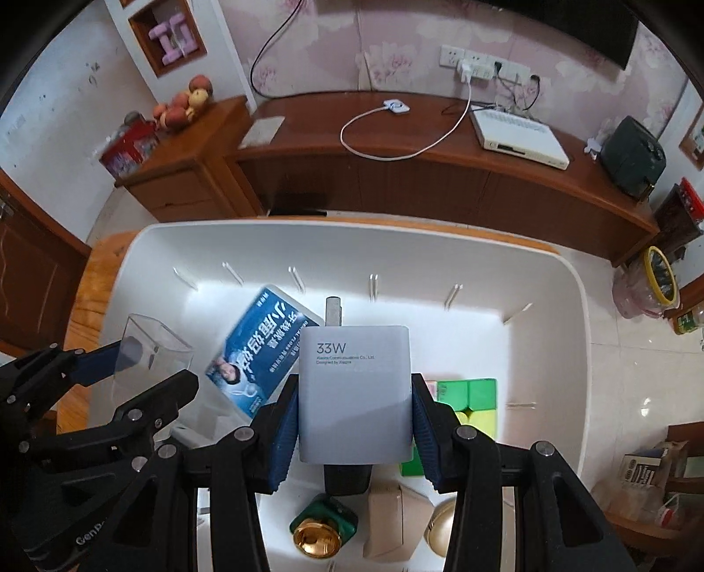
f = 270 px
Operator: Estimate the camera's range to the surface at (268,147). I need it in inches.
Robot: About 27.5 inches.
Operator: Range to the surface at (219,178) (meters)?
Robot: About 0.737 meters.
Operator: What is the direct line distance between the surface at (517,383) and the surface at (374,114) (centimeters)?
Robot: About 88.4 centimeters.
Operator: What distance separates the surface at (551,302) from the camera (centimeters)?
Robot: About 13.8 centimeters.
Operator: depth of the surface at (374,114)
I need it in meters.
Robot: About 0.714 meters.
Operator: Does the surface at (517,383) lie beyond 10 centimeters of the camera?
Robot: Yes.
